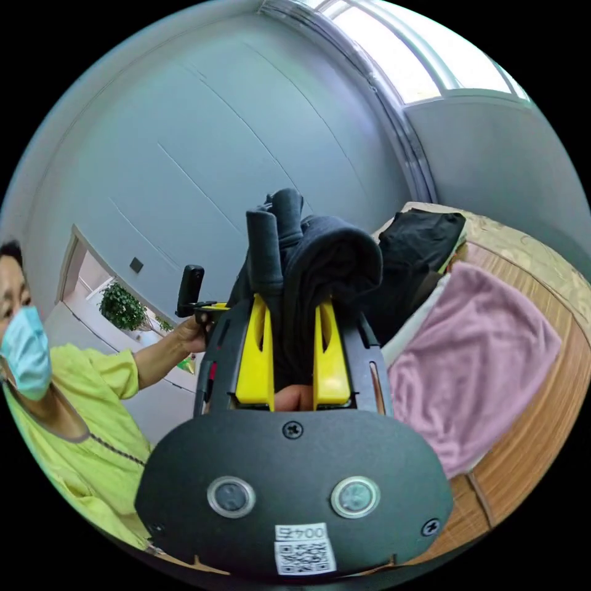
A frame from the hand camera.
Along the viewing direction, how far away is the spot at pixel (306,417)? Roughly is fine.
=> Maybe 0.05 m.
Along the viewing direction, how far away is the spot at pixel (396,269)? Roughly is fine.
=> Maybe 0.38 m.
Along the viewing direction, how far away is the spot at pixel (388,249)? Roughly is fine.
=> Maybe 0.45 m.
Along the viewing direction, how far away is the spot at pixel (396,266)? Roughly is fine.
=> Maybe 0.39 m.
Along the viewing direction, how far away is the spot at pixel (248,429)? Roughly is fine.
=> Maybe 0.04 m.
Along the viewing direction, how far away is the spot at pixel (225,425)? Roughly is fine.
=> Maybe 0.04 m.
